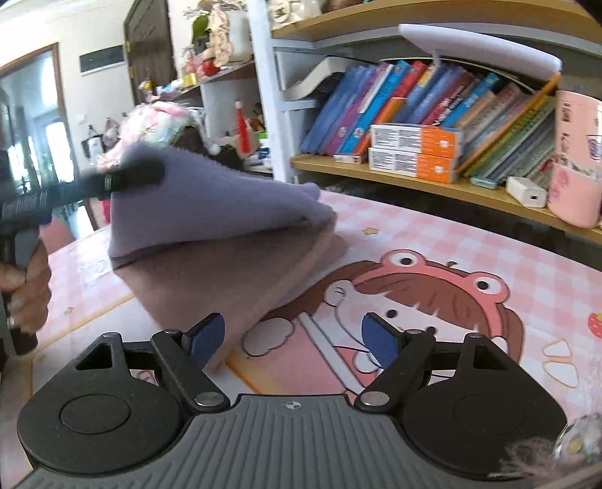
**How far away does point [509, 143] sit from the point where this was shot? A rough figure will do.**
about 295 mm

**Report the depth value at point [451, 104]. A rough figure will do.**
about 338 mm

**am i right that point [110, 154] is further from camera than point [300, 76]**
yes

**what is distance of point [163, 79] to the camera
A rough figure will do.**
about 1503 mm

**Depth estimate for point [358, 47], please. A rough figure will do.**
about 555 mm

